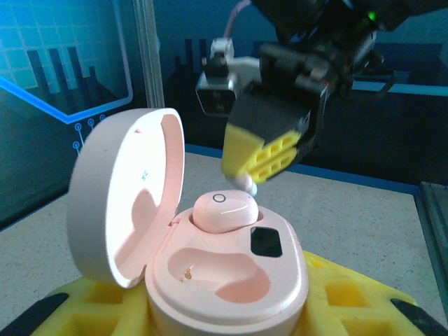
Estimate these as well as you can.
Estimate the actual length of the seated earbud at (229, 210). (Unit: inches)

0.8 in

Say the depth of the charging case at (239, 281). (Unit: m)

0.064 m

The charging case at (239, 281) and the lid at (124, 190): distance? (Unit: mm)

37 mm

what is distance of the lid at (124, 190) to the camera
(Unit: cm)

7.2 cm

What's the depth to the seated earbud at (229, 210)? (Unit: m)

0.081 m

